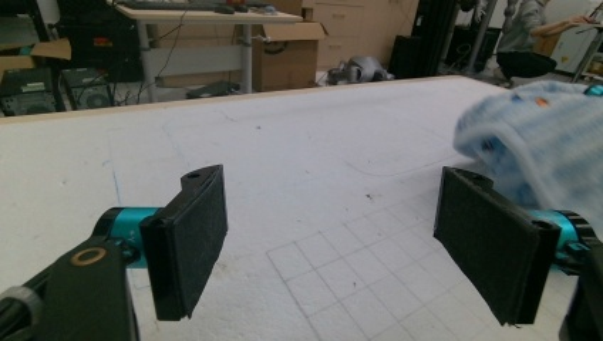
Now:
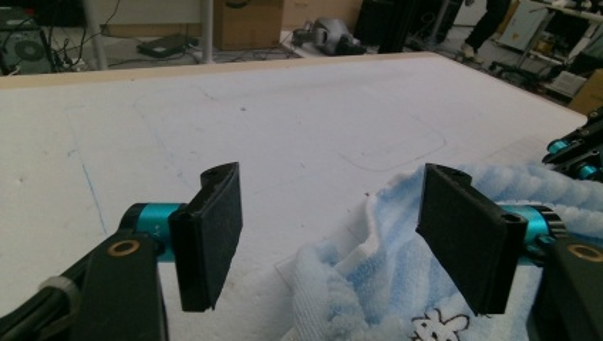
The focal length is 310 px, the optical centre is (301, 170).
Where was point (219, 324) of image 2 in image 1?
[206, 302]
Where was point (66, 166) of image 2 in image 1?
[99, 173]
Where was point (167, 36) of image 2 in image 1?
[212, 83]
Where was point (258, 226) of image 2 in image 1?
[256, 220]
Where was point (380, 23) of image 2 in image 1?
[413, 57]
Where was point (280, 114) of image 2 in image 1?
[293, 130]
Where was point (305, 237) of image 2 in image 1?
[299, 231]
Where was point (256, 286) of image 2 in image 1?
[247, 268]
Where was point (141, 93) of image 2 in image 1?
[171, 117]
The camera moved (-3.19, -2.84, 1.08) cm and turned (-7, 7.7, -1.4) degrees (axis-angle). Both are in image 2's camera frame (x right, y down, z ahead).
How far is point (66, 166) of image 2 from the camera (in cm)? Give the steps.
Same point in image 1: (99, 173)
Lens distortion: small
Without the rotation = (99, 173) rotated by (7, -7.7, 1.4) degrees = (32, 127)
Parallax in y = 127 - 166 = -39 px
Pixels from centre = 127 - 170 = -43 px
Depth = (focal length × move down - pixels from centre × move ahead) / parallax = (310 × (-2.84) - (-43) × 1.08) / (-39) = (-880.4 - (-46.44)) / (-39) = -833.96 / (-39) = 21.4 cm
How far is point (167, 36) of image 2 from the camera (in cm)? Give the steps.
Same point in image 1: (212, 83)
Lens distortion: small
Without the rotation = (212, 83) rotated by (7, -7.7, 1.4) degrees = (162, 32)
Parallax in x = 162 - 167 = -5 px, too small to triangulate
Estimated depth ≈ 218.4 cm
